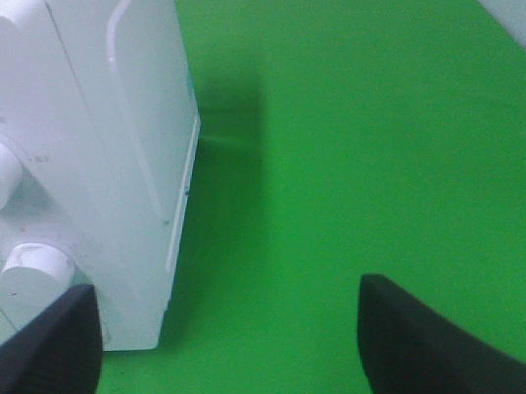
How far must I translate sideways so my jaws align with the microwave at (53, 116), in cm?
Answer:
7.0 centimeters to the left
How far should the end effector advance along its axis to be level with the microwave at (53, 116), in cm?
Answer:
approximately 11.0 centimeters
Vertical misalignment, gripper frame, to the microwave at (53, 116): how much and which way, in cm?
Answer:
2.4 centimeters up
